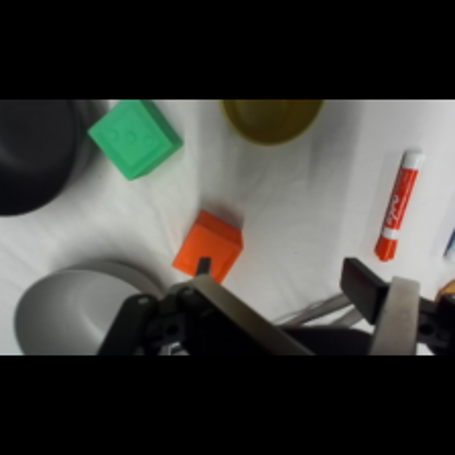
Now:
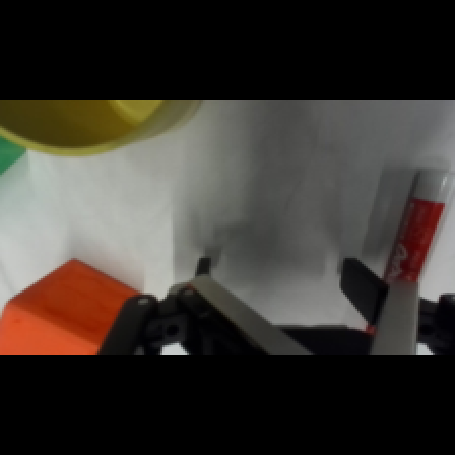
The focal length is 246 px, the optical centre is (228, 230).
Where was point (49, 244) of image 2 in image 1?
[188, 201]
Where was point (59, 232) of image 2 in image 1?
[196, 193]
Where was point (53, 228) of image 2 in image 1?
[192, 191]
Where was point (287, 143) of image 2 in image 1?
[332, 138]
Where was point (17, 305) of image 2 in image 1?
[198, 225]
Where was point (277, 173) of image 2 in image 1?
[326, 155]
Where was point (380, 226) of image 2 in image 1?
[384, 184]
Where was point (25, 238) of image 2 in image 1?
[174, 198]
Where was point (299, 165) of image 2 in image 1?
[338, 150]
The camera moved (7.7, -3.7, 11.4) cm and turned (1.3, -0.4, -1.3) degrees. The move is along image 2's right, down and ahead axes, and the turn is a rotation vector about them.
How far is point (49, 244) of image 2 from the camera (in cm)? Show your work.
In image 1: (188, 201)
Lens distortion: small
With the camera's turn undone = (188, 201) rotated by (-1.3, 0.4, 1.3) degrees = (190, 206)
Parallax in x = 190 − 49 = 141 px
Pixels from centre = 190 − 228 = -38 px
Depth = (focal length × move right − pixels from centre × move ahead) ÷ parallax = (246 × 7.7 − (-38) × 11.4) ÷ 141 = (1894.2 − (-433.2)) ÷ 141 = 2327.4 ÷ 141 = 16.5 cm
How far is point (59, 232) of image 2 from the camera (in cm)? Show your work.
In image 1: (196, 193)
Lens distortion: small
With the camera's turn undone = (196, 193) rotated by (-1.3, 0.4, 1.3) degrees = (199, 198)
Parallax in x = 199 − 59 = 140 px
Pixels from centre = 199 − 228 = -29 px
Depth = (focal length × move right − pixels from centre × move ahead) ÷ parallax = (246 × 7.7 − (-29) × 11.4) ÷ 140 = (1894.2 − (-330.6)) ÷ 140 = 2224.8 ÷ 140 = 15.9 cm
